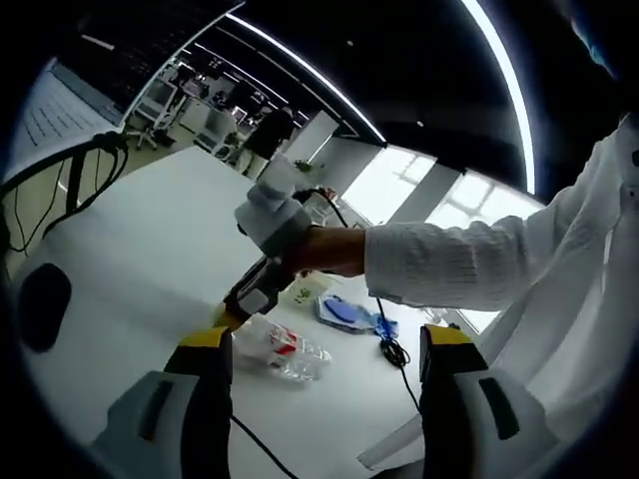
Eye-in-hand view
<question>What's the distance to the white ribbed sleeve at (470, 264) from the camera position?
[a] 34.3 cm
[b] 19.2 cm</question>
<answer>b</answer>
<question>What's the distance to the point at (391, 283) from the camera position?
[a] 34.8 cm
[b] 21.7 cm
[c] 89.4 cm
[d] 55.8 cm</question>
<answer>b</answer>
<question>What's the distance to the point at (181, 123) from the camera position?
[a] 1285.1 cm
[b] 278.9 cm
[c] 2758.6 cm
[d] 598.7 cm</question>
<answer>b</answer>
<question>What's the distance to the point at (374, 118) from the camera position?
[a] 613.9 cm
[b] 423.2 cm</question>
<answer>b</answer>
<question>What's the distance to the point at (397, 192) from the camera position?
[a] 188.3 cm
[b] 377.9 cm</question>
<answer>b</answer>
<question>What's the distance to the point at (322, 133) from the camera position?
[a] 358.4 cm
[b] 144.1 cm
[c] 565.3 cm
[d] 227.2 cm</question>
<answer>c</answer>
